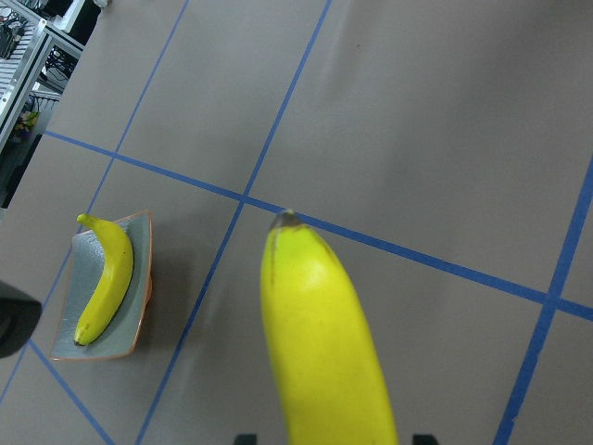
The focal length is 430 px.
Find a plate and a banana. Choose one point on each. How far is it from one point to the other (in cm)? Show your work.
Plate: at (116, 342), depth ~ 60.5 cm
Banana: at (326, 366), depth ~ 12.7 cm
Gap across the image ~ 29.4 cm
Depth gap = 60.5 - 12.7 = 47.8 cm
Straight-line distance = sqrt(gap across the image**2 + depth gap**2) = sqrt(29.4**2 + 47.8**2) = 56.1 cm
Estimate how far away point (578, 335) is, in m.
0.35
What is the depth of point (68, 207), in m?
0.92
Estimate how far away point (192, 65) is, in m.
0.81
